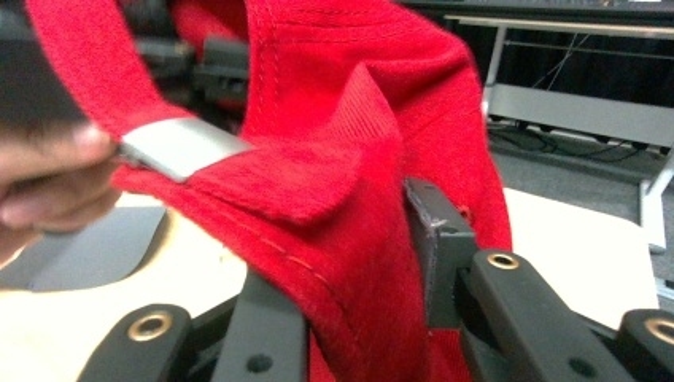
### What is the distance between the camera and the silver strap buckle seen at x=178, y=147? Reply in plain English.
It's 90 mm away.

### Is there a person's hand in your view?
Yes, at the left edge.

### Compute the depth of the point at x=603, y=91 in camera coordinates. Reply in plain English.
It's about 1735 mm away.

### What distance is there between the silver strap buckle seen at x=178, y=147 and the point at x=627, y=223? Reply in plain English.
It comes to 603 mm.

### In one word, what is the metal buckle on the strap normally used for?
Fastening

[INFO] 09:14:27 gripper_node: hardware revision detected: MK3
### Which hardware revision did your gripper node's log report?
MK3

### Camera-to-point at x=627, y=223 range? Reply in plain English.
Maybe 485 mm.

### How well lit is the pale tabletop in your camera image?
It is very bright and looks washed out in places.

